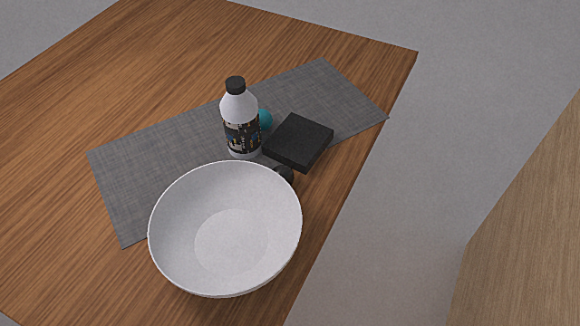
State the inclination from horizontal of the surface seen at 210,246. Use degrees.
around 0°
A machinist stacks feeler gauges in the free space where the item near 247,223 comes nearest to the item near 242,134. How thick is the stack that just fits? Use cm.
around 5.4 centimeters
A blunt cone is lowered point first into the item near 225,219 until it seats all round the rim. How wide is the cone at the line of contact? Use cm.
around 20.3 centimeters
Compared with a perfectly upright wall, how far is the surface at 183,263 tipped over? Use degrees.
around 53°
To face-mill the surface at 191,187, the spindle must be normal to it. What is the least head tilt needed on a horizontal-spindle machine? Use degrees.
around 31°
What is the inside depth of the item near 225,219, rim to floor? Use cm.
around 5.9 centimeters
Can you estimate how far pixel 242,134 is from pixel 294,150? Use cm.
around 9.3 centimeters
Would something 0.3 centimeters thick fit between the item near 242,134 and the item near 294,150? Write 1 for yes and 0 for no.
1
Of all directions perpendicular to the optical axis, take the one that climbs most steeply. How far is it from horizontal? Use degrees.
around 39°
